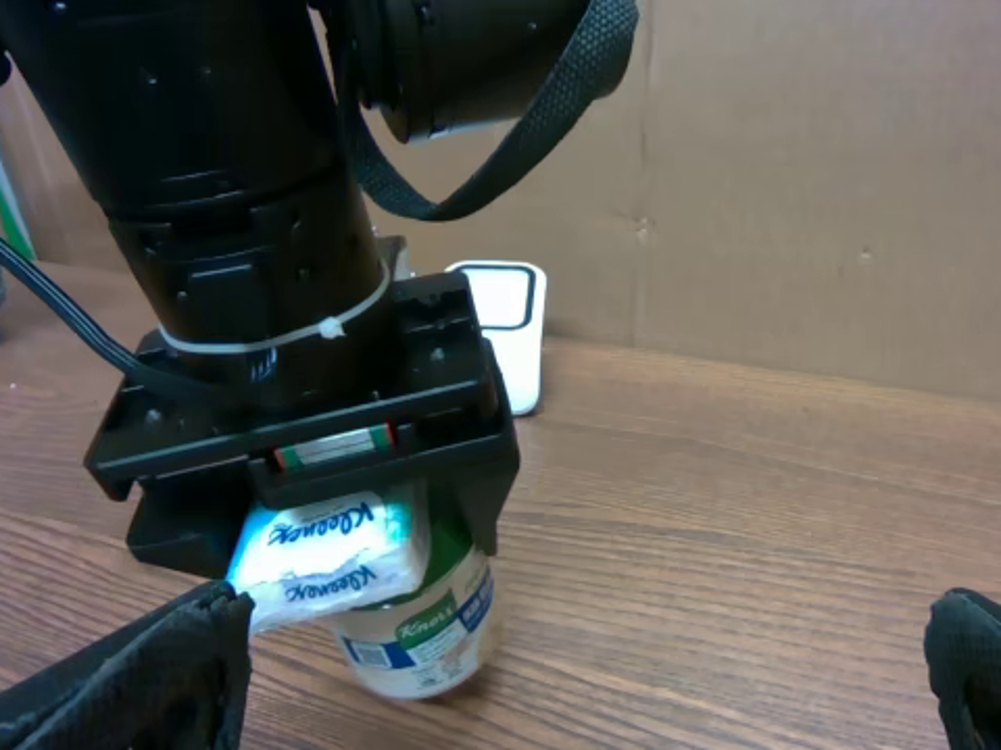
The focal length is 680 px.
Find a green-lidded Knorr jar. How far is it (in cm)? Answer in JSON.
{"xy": [418, 642], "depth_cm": 23.7}
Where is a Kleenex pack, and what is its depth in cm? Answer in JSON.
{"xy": [330, 559], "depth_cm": 17.9}
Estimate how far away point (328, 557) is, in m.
0.179
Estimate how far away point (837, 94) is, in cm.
52.4
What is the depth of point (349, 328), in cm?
16.9
